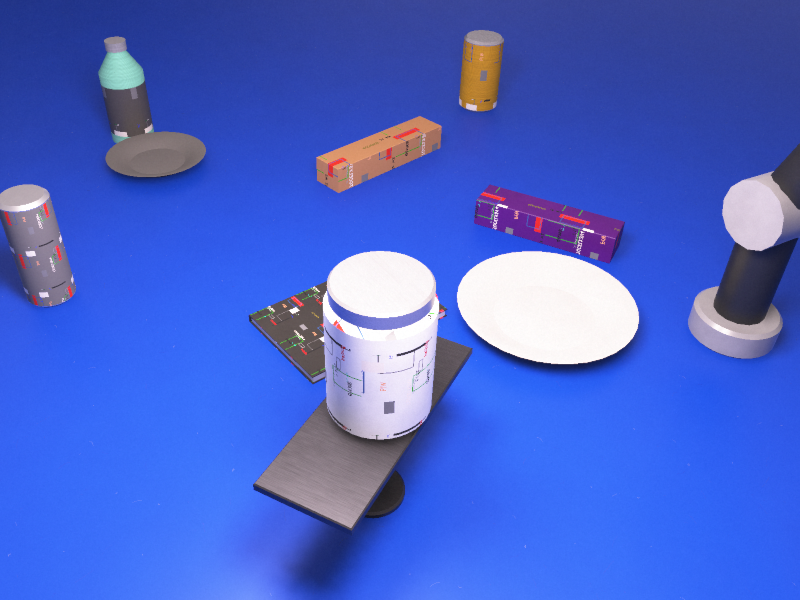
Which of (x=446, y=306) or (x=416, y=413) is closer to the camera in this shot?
(x=416, y=413)

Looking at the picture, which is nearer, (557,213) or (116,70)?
(557,213)

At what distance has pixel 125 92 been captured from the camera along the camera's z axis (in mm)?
1139

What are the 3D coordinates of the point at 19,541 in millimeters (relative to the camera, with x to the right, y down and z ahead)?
(-315, 200, 638)

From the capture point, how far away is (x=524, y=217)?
100.2 cm

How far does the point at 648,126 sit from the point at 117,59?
2.803 ft

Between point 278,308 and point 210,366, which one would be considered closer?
point 210,366

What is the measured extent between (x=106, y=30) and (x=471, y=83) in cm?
80.2

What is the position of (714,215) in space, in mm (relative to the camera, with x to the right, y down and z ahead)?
(442, -119, 1082)

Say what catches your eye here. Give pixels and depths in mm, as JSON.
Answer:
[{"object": "can", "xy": [36, 245], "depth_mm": 823}, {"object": "jar", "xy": [380, 343], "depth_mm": 529}]

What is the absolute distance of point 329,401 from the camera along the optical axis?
59.9 centimetres

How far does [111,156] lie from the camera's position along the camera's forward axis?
113.1 centimetres

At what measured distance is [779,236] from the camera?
0.74 metres

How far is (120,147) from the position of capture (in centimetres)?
115.5

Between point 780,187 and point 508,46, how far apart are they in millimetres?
953

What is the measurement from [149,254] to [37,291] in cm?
14.8

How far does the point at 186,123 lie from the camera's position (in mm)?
1258

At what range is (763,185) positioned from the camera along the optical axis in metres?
0.74
